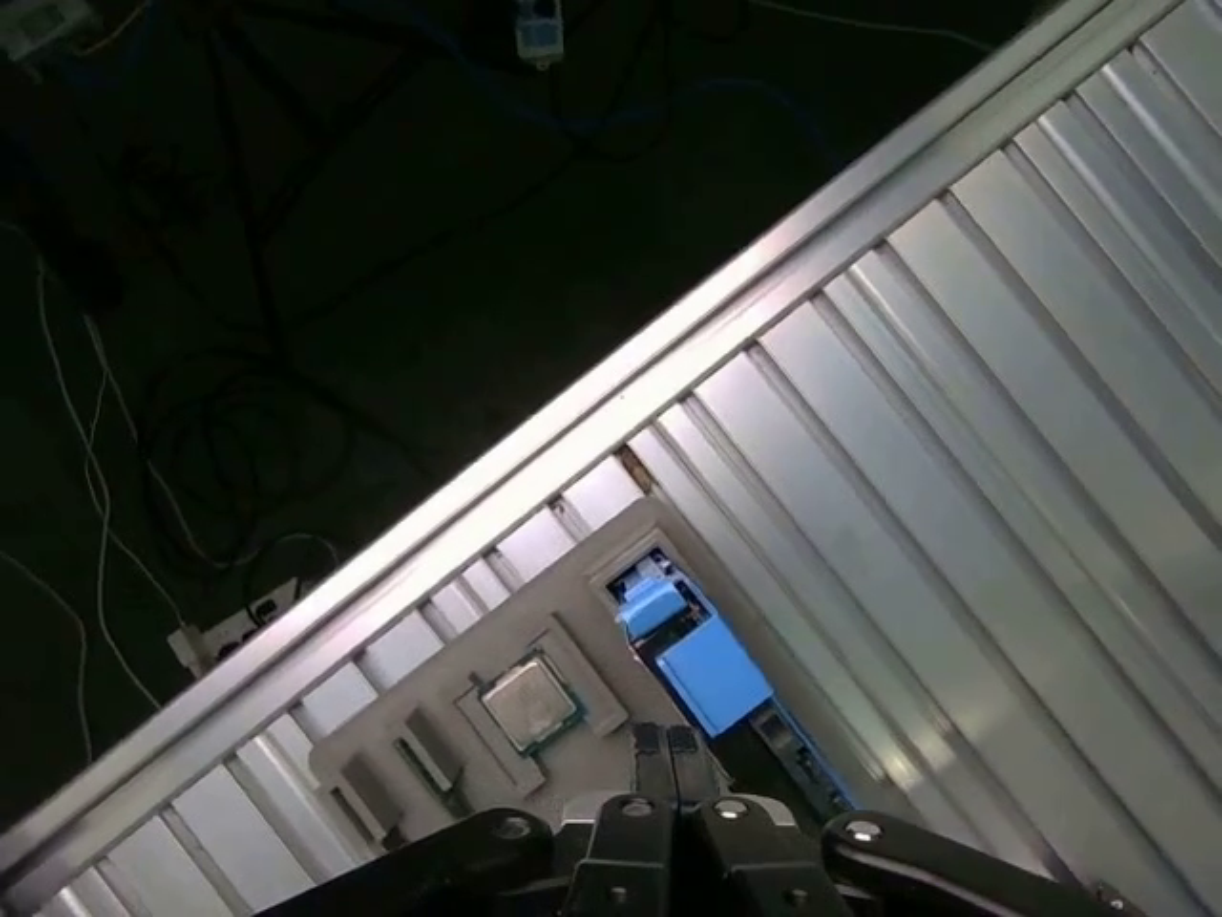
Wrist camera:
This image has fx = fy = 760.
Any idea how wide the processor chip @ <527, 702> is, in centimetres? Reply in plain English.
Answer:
The real-world width of the processor chip @ <527, 702> is close to 3.3 cm.
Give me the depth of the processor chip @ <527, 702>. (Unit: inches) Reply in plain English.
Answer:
From where the picture was taken, the processor chip @ <527, 702> is about 13.4 in away.
